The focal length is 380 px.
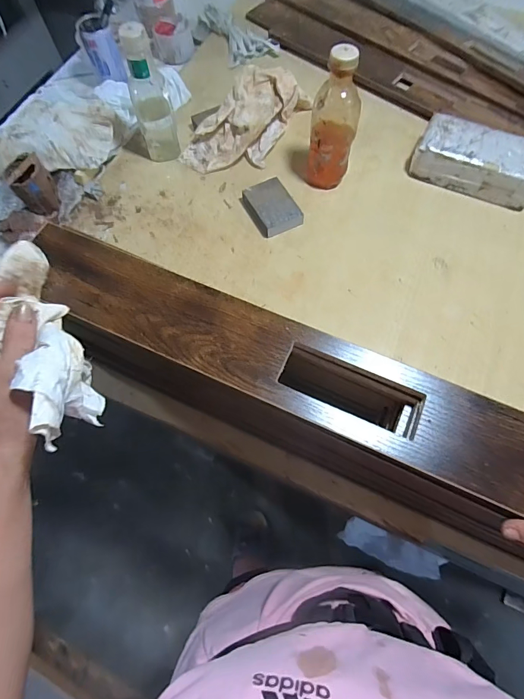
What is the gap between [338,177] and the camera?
0.661 metres

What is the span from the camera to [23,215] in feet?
2.261

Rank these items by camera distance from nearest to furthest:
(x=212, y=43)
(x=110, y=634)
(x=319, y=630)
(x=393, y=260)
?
(x=319, y=630), (x=393, y=260), (x=212, y=43), (x=110, y=634)

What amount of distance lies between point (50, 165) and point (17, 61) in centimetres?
130.0

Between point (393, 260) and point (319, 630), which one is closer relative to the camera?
point (319, 630)

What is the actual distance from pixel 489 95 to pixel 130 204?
72.6 centimetres

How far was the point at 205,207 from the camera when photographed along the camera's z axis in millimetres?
682

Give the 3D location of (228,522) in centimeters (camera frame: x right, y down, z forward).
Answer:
(-10.9, 56.0, 124.0)

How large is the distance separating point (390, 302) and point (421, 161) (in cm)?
27.1

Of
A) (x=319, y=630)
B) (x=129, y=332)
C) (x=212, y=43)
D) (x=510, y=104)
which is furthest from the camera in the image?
(x=212, y=43)

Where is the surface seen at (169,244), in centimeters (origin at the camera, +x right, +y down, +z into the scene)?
(-15.7, -17.8, 64.9)

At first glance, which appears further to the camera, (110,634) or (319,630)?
(110,634)

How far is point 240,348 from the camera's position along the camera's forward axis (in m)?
0.361

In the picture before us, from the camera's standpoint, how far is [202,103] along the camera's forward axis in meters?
0.781

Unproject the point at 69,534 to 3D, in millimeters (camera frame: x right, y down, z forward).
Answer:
(-684, 656, 1354)

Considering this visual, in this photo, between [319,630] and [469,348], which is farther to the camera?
[469,348]

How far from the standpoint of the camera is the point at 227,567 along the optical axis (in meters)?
1.189

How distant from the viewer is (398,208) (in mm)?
673

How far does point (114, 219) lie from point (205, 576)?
1079mm

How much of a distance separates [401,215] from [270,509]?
0.956 meters

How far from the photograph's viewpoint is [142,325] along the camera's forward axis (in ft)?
1.221

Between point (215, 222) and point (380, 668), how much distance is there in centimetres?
62.1

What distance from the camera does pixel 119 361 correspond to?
0.522 metres
